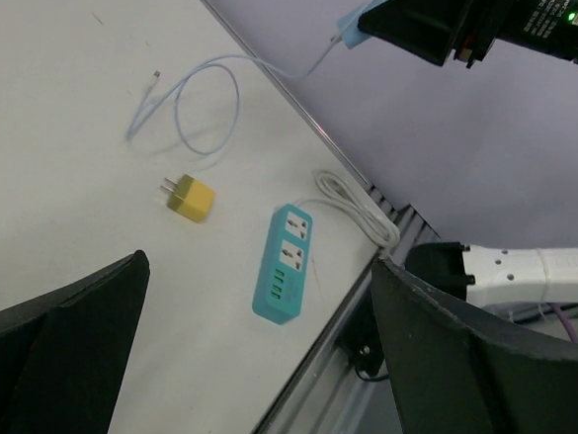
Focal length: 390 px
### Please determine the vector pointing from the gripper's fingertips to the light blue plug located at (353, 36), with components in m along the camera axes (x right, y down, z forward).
(0.072, -0.171, 0.172)

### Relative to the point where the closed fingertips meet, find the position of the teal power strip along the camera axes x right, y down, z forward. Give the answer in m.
(0.012, 0.068, 0.298)

